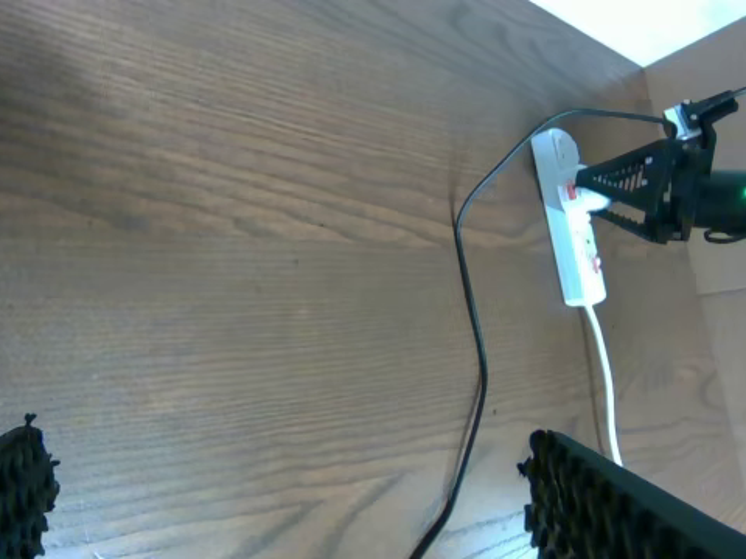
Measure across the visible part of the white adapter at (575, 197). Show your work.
Actual size ≈ 20.4 cm
Opposite edges: (561, 131), (598, 301)
Size in the image = √((598 − 561)² + (301 − 131)²) = 174 px
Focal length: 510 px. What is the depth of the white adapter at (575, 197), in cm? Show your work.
Distance from the camera = focal length × actual size ÷ size in the image = 510 × 20.4 ÷ 174 = 59.8 cm
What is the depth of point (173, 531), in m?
0.279
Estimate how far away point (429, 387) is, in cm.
42.2
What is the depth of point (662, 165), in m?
0.459
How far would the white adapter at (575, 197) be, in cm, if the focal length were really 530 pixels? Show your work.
Distance from the camera = focal length × actual size ÷ size in the image = 530 × 20.4 ÷ 174 = 62.1 cm
